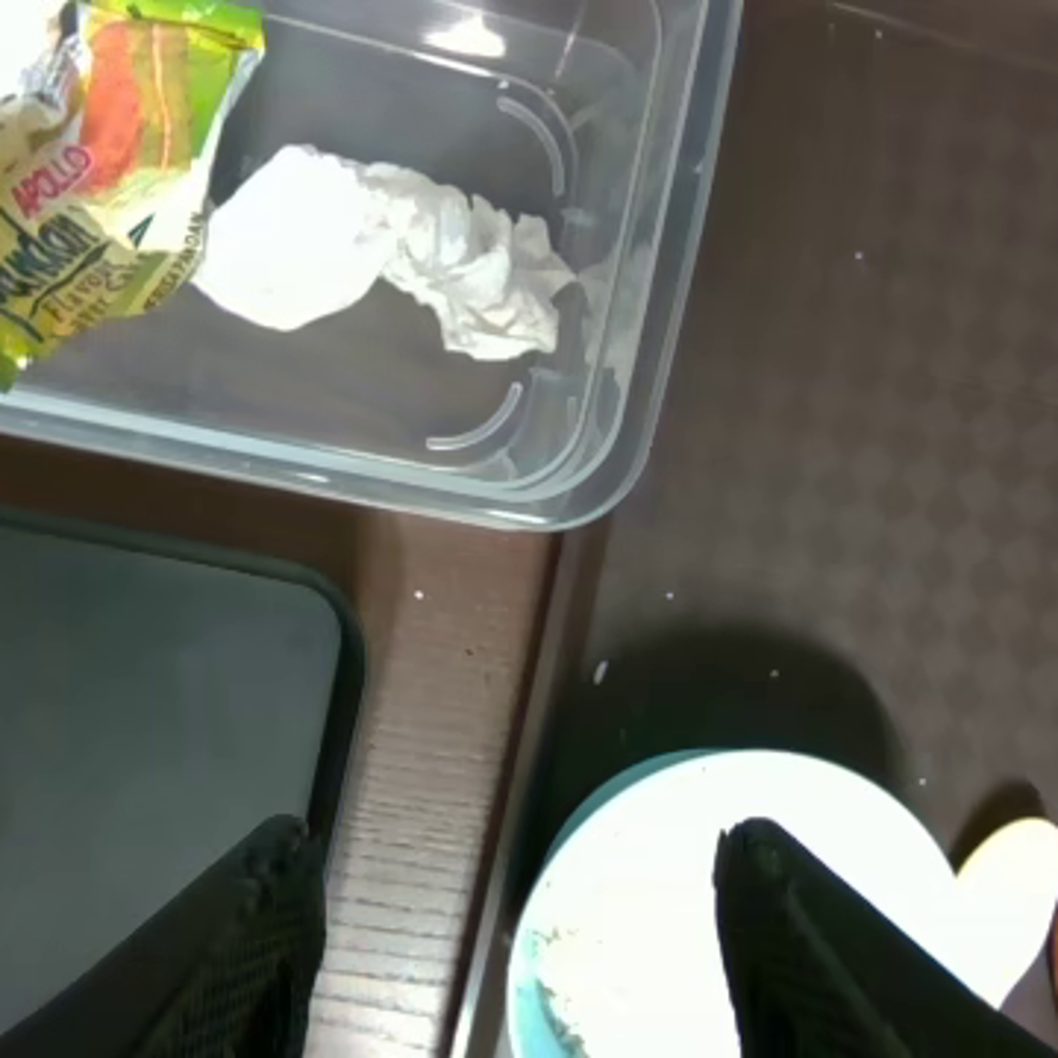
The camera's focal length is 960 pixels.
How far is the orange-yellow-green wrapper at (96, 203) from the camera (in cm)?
22.5
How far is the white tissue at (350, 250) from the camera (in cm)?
23.9
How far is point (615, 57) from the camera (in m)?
0.272
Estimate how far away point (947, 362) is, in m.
0.289
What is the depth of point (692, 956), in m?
0.275
